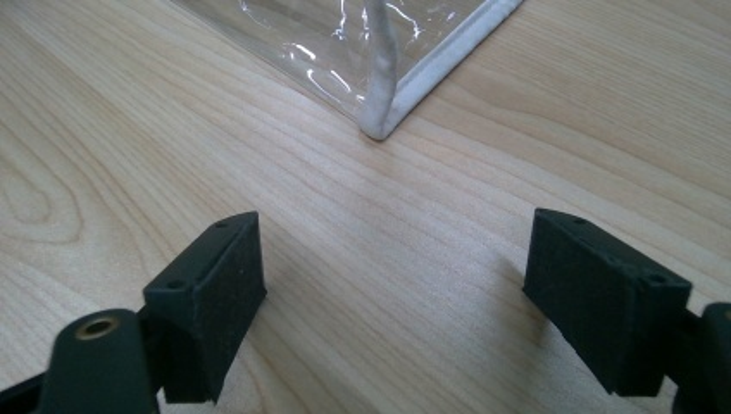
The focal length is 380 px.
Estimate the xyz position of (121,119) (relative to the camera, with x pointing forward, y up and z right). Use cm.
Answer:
(13.6, 3.2, -8.9)

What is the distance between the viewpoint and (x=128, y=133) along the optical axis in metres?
0.13

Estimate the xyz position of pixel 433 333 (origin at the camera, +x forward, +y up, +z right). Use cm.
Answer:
(10.0, -3.4, 1.8)

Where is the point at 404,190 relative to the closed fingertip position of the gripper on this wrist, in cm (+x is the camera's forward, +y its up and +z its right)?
(0.9, 1.2, 0.4)

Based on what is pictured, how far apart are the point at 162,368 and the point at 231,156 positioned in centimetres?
8.2

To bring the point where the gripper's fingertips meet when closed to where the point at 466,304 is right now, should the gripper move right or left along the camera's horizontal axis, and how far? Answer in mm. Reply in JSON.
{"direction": "right", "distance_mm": 19}

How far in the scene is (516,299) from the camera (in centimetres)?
10.5

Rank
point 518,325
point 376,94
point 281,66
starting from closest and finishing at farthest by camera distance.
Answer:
point 518,325, point 376,94, point 281,66

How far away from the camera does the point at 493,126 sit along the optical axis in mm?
135

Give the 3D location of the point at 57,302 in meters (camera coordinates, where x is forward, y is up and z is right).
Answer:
(0.104, -0.027, -0.086)

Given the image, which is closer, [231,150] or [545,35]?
[231,150]

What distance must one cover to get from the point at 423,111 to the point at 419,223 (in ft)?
0.15

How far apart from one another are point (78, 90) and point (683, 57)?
0.792ft

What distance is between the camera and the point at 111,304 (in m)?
0.10

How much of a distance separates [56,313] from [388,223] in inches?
3.82

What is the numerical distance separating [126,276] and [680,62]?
21.6 cm

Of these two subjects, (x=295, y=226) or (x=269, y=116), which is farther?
(x=269, y=116)

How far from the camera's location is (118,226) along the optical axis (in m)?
0.12

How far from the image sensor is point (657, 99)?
0.14m

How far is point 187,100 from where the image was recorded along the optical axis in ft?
0.46

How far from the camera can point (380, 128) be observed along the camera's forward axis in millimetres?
129

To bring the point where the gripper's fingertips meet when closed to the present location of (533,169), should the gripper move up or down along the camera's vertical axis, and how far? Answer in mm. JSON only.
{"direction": "up", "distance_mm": 19}

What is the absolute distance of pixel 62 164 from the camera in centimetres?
12.7

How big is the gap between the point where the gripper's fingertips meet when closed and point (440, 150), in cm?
3.5

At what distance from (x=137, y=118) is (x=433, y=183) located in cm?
11.0

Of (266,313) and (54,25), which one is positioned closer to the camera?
(266,313)

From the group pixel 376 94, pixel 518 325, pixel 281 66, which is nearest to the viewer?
pixel 518 325
